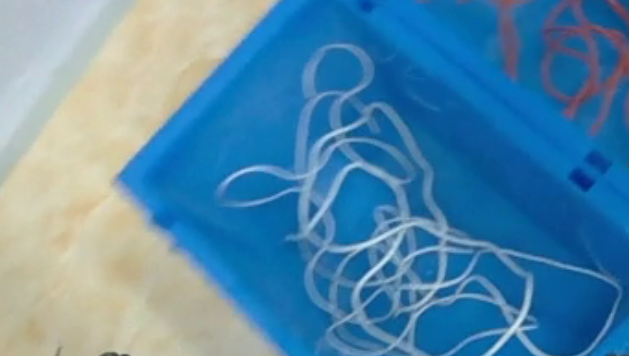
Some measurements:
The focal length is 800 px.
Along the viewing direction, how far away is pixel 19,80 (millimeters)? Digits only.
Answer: 584
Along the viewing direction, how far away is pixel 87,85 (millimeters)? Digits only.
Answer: 569
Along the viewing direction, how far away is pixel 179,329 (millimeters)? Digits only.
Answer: 495
